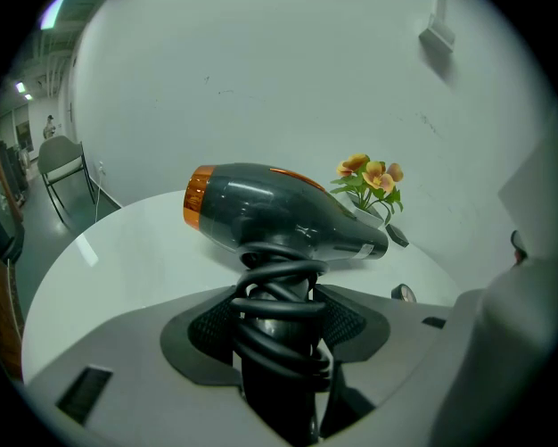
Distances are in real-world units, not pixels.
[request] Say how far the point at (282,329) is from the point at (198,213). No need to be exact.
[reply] roughly 11 cm
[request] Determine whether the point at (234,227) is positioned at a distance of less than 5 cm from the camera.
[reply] no
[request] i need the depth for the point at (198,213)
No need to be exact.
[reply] roughly 11 cm
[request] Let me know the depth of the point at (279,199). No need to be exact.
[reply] roughly 10 cm
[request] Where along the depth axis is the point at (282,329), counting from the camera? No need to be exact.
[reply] roughly 8 cm
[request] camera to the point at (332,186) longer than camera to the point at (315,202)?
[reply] yes
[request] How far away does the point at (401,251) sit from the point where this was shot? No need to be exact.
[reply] roughly 29 cm
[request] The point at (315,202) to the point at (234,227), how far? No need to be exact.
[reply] roughly 7 cm
